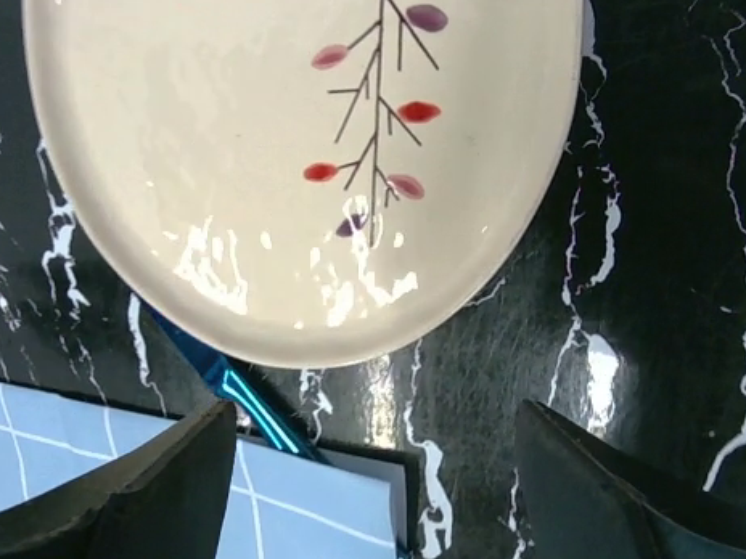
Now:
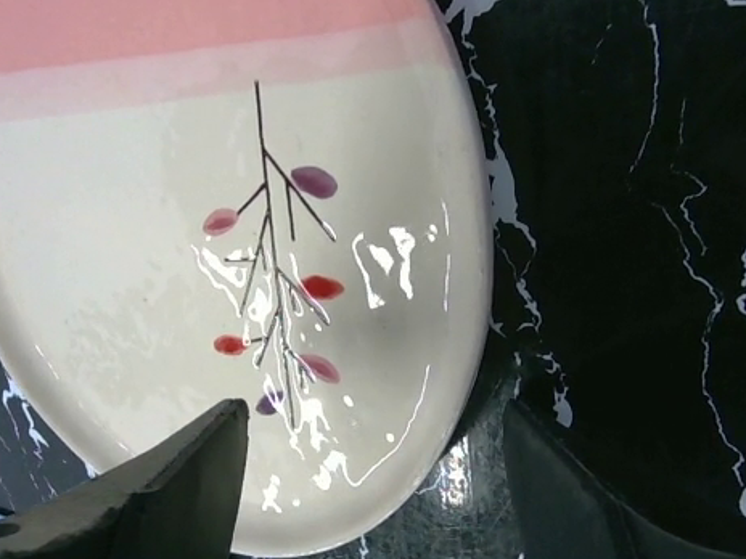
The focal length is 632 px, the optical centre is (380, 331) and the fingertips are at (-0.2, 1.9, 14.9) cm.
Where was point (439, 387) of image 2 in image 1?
[513, 200]
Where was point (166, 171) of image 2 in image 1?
[282, 11]
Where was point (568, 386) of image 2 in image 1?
[619, 192]
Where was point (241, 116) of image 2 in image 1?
out of view
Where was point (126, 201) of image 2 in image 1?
[235, 41]
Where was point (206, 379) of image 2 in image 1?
[290, 208]
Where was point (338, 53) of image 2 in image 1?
out of view
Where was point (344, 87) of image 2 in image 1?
out of view
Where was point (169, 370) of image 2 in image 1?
[252, 202]
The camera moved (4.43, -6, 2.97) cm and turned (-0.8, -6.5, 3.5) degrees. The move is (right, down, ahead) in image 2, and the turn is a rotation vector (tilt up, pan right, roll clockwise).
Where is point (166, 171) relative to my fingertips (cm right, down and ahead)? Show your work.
Same point in image 1: (282, 11)
Lens distortion: small
Without the rotation = (282, 11) rotated by (0.8, 6.5, -3.5) degrees = (335, 8)
Parallax in x = 335 - 166 = 169 px
Pixels from centre = 335 - 380 = -45 px
Depth = (focal length · move right - pixels from centre · move ahead) / parallax = (632 · 4.43 - (-45) · 2.97) / 169 = (2799.76 - (-133.65)) / 169 = 2933.41 / 169 = 17.4 cm
Right of the camera = (x - centre x) · depth / focal length = (166 - 380) · 17.4 / 632 = -5.9 cm
Down from the camera = (y - centre y) · depth / focal length = (171 - 331) · 17.4 / 632 = -4.4 cm
Offset = (right, down, depth) - fingertips = (-5.9, -4.4, 17.4) - (-0.2, 1.9, 14.9) = (-5.7, -6.3, 2.5) cm
Is that point where the fingertips would close? no
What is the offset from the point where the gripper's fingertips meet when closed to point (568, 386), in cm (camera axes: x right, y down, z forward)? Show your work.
Same point in image 1: (619, 192)
Lens distortion: small
Without the rotation = (619, 192) rotated by (0.8, 6.5, -3.5) degrees = (696, 158)
Parallax in y = 158 - 386 = -228 px
Pixels from centre = 158 - 331 = -173 px
Depth = (focal length · move down - pixels from centre · move ahead) / parallax = (632 · (-6) - (-173) · 2.97) / (-228) = (-3792 - (-513.81)) / (-228) = -3278.19 / (-228) = 14.4 cm
Right of the camera = (x - centre x) · depth / focal length = (568 - 380) · 14.4 / 632 = 4.3 cm
Down from the camera = (y - centre y) · depth / focal length = (386 - 331) · 14.4 / 632 = 1.3 cm
Offset = (right, down, depth) - fingertips = (4.3, 1.3, 14.4) - (-0.2, 1.9, 14.9) = (4.5, -0.6, -0.5) cm
Is that point where the fingertips would close? maybe
